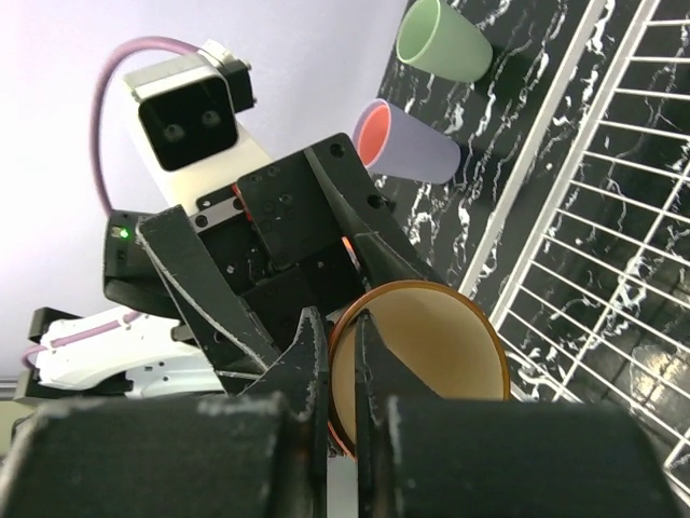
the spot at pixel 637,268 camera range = 35.4 cm
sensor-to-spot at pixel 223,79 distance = 19.0 cm
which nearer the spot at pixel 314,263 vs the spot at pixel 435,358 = The spot at pixel 435,358
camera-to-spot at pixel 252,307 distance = 20.5 cm
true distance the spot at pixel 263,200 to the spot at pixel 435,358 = 11.5 cm
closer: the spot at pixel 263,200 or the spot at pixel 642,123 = The spot at pixel 263,200
